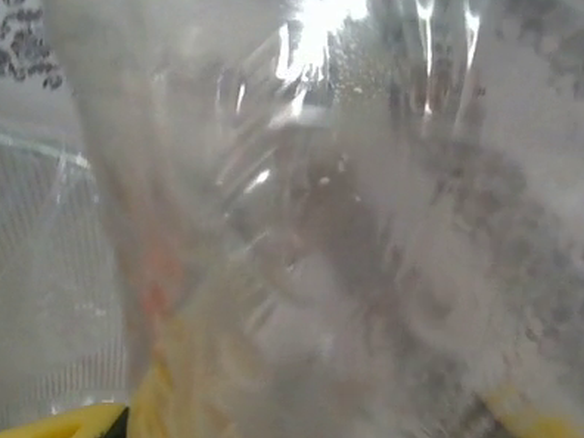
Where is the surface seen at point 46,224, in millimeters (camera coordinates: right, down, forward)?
(-97, 2, 232)

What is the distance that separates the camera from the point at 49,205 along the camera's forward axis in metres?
0.227

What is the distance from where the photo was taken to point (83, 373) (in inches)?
10.95

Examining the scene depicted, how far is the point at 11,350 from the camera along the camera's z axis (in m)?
0.265

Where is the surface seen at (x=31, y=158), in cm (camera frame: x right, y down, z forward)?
(-9.5, -2.2, 21.3)

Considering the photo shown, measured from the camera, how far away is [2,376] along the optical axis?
0.894 ft

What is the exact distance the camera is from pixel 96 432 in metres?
0.079

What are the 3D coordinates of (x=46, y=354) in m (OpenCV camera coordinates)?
(-0.114, 0.063, 0.271)

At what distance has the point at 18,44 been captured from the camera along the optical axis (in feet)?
1.240

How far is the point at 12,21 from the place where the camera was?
36.0 cm

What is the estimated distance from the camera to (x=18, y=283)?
245mm

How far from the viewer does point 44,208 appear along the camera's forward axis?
22.7 centimetres

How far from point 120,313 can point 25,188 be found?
7.8cm
